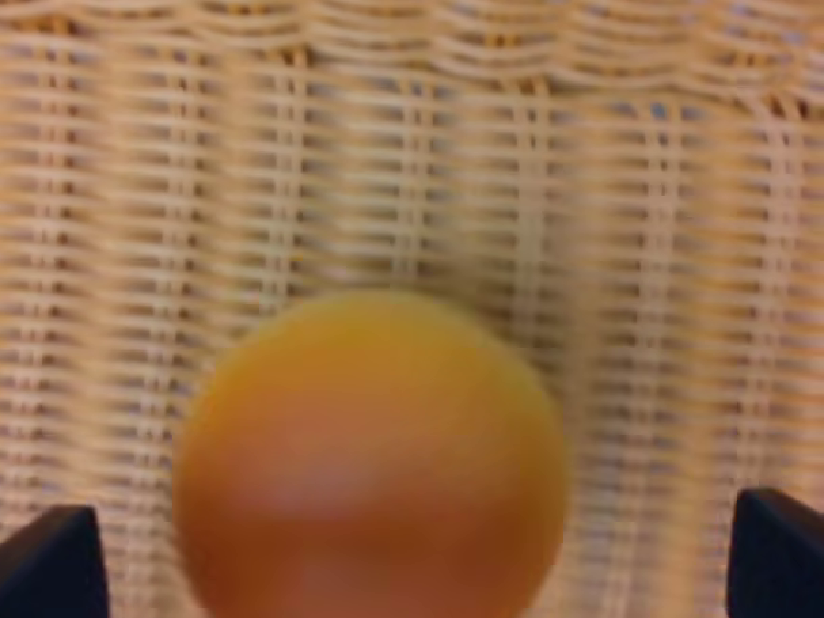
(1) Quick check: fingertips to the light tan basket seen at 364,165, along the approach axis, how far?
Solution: Still 7.2 centimeters.
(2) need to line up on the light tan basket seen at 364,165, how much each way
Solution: It needs 0.9 centimeters to the left and 4.1 centimeters up.
